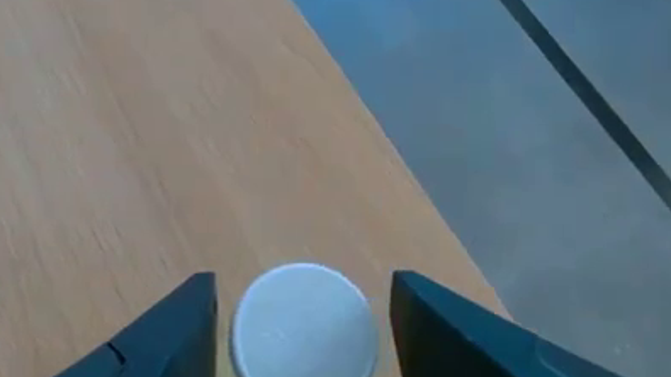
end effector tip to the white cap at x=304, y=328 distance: 16 millimetres
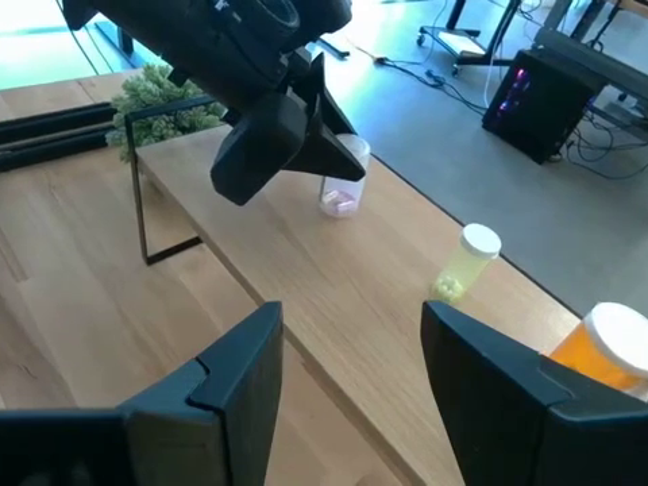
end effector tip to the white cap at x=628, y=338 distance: 210 millimetres
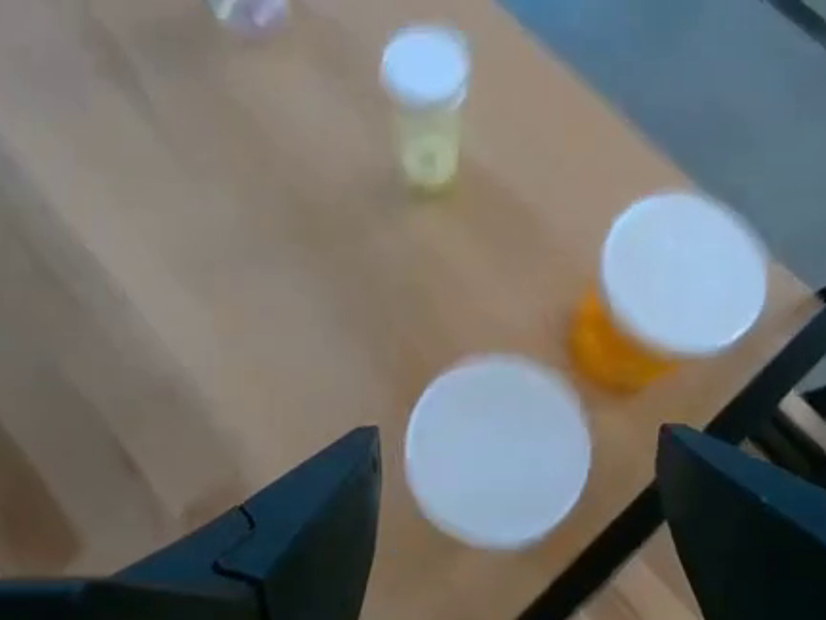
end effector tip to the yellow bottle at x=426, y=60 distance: 129 millimetres
